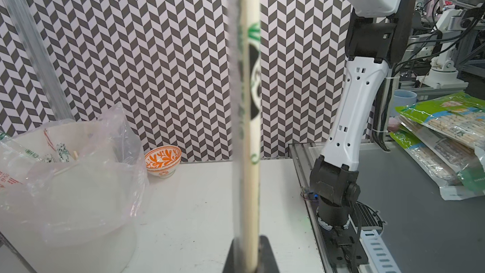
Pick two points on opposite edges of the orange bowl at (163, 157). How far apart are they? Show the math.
Physical span ≈ 9.1 cm
Edges: (161, 146), (167, 177)
Span in pixels = √((167 − 161)² + (177 − 146)²) = 32 px
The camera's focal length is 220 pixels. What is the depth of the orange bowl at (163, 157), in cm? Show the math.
Depth = focal length × physical span / span in pixels = 220 × 9.1 / 32 = 62.6 cm
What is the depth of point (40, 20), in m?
0.60
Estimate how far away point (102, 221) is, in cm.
33.0
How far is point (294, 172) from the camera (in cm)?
63.7
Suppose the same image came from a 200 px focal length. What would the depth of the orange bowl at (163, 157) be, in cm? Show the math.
Depth = focal length × physical span / span in pixels = 200 × 9.1 / 32 = 56.9 cm
